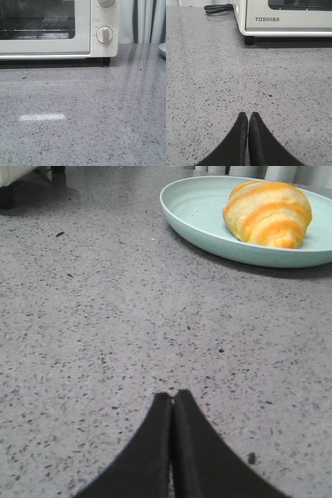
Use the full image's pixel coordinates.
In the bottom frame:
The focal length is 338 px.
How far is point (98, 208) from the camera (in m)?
0.37
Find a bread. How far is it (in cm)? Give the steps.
Pixel: (268, 214)
Edge pixels: (224, 206), (311, 220)
Span in pixels = sqrt((311 - 224)**2 + (220 - 206)**2) = 88 px
Physical span ~ 8.2 cm
Depth = focal length * physical span / span in pixels = 338 * 8.2 / 88 = 31.5 cm
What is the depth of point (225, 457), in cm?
7.5
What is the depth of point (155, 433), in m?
0.09
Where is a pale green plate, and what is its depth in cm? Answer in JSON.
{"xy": [194, 218], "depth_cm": 36.4}
